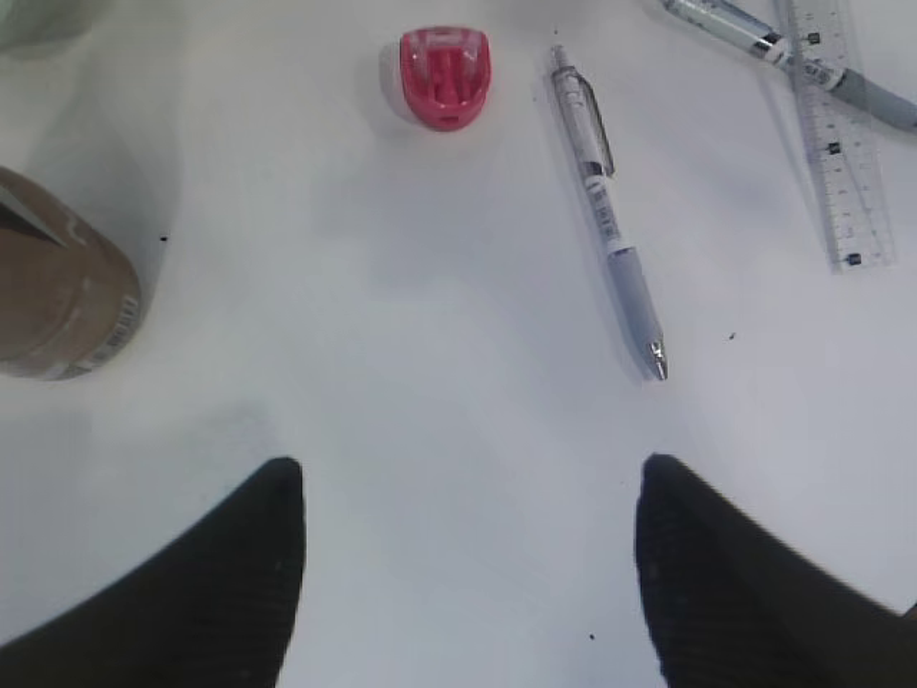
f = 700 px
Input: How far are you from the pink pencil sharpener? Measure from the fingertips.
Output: about 21.9 centimeters
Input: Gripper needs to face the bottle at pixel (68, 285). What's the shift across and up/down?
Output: 11.8 centimeters left and 0.7 centimeters up
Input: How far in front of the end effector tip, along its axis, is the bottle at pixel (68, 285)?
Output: about 9.8 centimeters
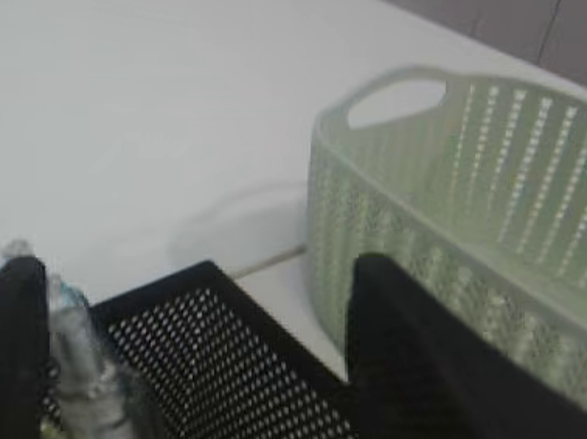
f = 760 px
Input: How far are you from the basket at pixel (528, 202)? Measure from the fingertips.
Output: about 30.5 centimeters
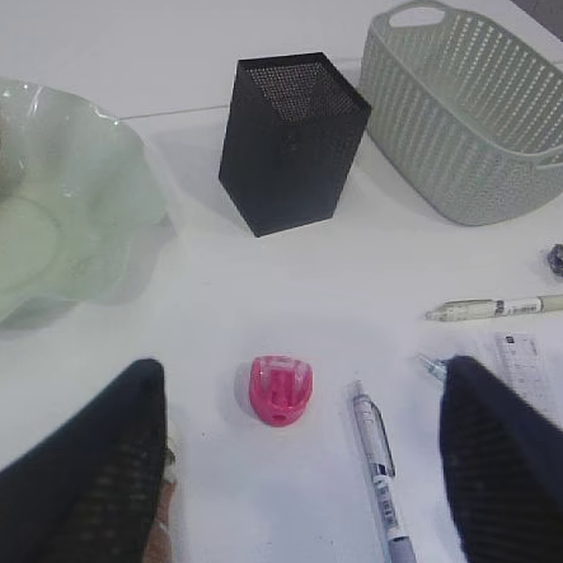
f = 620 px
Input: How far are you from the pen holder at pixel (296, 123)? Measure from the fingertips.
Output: about 29.8 centimeters
